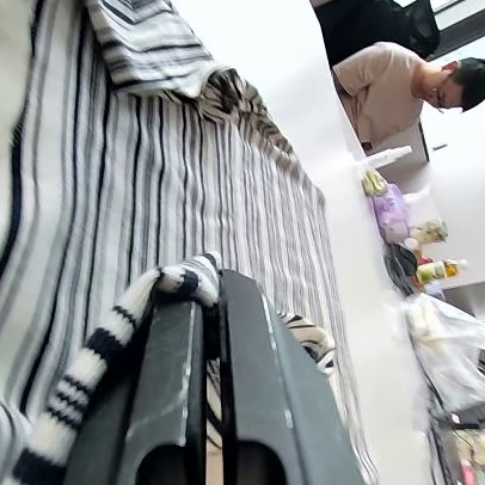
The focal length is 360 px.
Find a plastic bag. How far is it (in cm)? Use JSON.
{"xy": [450, 338], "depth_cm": 83.5}
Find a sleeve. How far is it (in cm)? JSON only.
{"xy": [357, 69], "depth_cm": 152.6}
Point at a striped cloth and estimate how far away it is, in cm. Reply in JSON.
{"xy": [73, 147], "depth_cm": 14.7}
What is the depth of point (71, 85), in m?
0.155
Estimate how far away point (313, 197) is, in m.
0.424
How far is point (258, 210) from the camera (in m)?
0.287
